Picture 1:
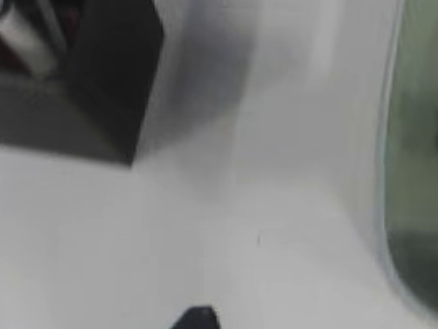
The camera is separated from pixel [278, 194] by 35.6 cm.
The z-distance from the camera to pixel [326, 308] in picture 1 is 33.9 cm.
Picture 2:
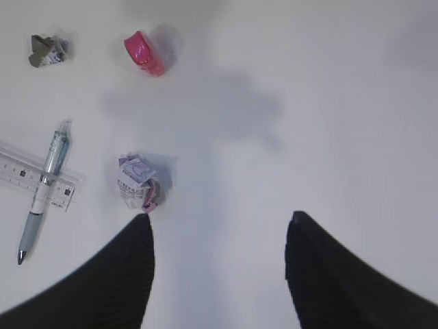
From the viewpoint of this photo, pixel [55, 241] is 34.3 cm away.
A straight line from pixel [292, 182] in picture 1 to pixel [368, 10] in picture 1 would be 9.5 cm long.
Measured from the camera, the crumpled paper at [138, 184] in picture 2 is 29.8 cm away.
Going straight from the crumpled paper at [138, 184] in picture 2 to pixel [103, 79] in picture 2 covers 11.6 cm.
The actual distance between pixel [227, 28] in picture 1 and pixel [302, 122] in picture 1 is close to 6.0 cm.
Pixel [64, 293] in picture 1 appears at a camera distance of 35.2 cm.
